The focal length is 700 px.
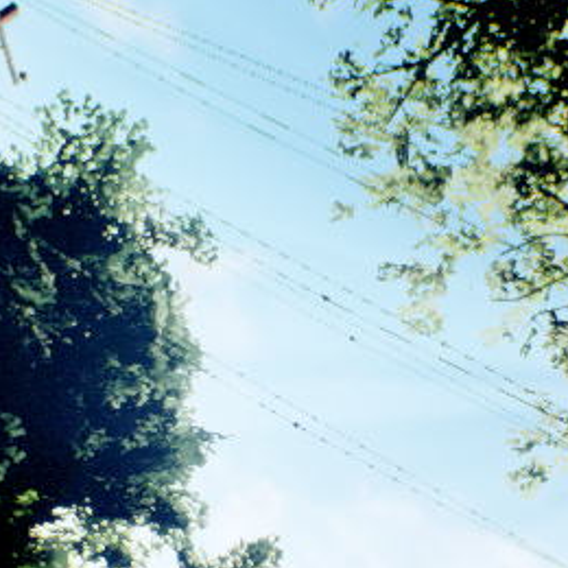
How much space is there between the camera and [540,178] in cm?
1336

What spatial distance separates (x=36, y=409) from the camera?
4358 cm

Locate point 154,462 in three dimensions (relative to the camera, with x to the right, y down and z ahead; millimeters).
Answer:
(-9603, 13281, 50383)

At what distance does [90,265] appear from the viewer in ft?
145

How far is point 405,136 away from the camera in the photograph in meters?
16.9

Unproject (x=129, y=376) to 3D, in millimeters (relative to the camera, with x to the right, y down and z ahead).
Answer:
(-8948, 5625, 40819)

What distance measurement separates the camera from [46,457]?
44.7 m

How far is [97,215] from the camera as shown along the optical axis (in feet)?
134

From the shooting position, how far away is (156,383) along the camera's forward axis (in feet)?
145

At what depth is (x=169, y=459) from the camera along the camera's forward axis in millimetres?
49400

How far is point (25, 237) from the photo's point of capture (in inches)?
1455

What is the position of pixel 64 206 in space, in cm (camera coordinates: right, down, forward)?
(-1143, -365, 3870)
